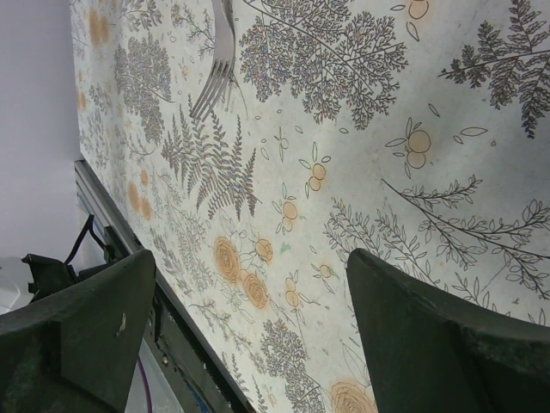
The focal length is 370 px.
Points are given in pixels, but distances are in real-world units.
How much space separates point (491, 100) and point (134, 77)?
1.153ft

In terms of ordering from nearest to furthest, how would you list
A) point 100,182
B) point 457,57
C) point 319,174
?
point 457,57
point 319,174
point 100,182

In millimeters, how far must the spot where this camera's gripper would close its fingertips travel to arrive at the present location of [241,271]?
149

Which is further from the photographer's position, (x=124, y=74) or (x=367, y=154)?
(x=124, y=74)

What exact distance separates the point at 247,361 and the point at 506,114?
264 millimetres

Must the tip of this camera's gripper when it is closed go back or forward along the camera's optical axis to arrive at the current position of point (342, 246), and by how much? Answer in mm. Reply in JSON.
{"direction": "forward", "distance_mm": 58}

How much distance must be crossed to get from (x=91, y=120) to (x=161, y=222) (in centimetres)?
26.2

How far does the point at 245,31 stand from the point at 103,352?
20.6cm

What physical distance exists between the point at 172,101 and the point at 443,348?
309mm

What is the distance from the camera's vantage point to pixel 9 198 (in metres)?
0.655

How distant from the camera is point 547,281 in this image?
13.5cm

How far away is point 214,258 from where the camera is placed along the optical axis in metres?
0.324

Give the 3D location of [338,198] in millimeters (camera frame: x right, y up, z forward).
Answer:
(33, 4, 202)

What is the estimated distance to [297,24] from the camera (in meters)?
0.200

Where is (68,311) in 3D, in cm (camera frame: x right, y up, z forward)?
(-4.7, -2.4, 8.1)

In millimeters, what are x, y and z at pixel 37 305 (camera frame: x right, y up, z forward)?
(-58, -24, 86)

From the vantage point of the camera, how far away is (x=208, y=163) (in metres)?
0.302

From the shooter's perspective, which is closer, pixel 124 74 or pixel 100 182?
pixel 124 74

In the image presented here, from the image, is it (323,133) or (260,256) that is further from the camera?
(260,256)

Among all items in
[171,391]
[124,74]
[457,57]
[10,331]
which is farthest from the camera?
[171,391]

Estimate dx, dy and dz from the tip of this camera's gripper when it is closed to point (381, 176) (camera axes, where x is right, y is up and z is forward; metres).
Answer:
(0.060, 0.034, 0.030)

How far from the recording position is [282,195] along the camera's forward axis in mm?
237

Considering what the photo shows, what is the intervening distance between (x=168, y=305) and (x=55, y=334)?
388mm

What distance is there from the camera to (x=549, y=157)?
12.8 centimetres

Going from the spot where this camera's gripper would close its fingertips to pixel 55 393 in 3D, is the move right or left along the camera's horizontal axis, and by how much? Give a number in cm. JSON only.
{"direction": "left", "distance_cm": 3.5}

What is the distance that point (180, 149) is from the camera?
335 mm

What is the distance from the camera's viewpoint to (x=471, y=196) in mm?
149
